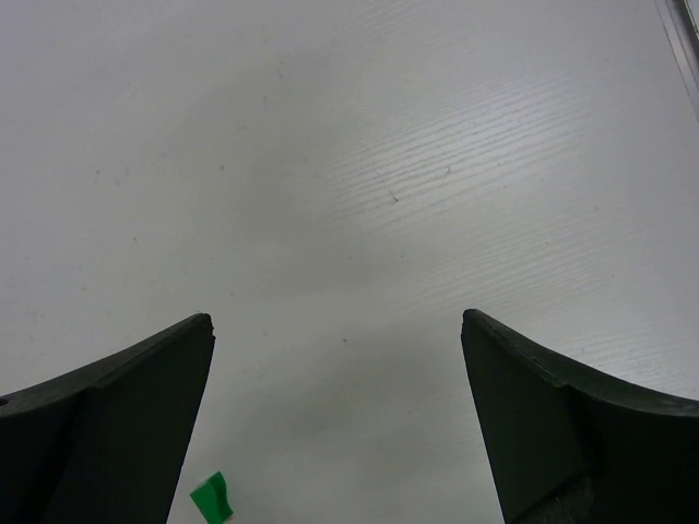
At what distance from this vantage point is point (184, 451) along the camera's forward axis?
12.4 centimetres

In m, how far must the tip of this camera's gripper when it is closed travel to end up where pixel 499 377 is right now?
0.059

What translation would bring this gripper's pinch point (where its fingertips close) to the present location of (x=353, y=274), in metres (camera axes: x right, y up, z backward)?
(0.006, 0.013, -0.139)

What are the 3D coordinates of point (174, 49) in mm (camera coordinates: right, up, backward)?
(-126, 153, -304)

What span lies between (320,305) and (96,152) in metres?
0.205

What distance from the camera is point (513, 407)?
10.1 centimetres

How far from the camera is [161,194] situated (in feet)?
1.023

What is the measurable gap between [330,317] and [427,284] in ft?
0.225

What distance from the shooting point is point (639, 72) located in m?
0.249

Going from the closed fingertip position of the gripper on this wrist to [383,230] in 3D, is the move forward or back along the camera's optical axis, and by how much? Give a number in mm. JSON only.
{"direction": "forward", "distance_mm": 133}

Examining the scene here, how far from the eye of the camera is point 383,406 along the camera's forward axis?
11.39 inches

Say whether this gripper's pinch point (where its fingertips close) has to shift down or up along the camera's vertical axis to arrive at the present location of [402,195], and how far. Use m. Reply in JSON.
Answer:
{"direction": "up", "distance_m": 0.064}

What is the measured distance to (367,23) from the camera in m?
0.277

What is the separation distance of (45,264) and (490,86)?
352 millimetres

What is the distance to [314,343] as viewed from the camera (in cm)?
29.6

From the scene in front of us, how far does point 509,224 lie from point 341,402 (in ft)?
0.529

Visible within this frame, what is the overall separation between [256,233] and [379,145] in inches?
4.04

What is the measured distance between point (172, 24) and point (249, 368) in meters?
0.251

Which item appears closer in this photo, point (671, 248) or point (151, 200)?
point (671, 248)

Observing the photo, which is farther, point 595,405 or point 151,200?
point 151,200

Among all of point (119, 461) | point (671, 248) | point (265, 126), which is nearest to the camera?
point (119, 461)

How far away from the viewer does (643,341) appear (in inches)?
10.11

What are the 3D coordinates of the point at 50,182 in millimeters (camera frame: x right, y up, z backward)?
(-232, 63, -330)

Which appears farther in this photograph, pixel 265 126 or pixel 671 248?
pixel 265 126

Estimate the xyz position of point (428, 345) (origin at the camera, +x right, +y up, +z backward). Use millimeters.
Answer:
(50, -53, -281)

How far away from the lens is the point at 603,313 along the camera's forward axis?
26.0 centimetres

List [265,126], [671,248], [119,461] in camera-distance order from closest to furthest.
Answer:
[119,461]
[671,248]
[265,126]
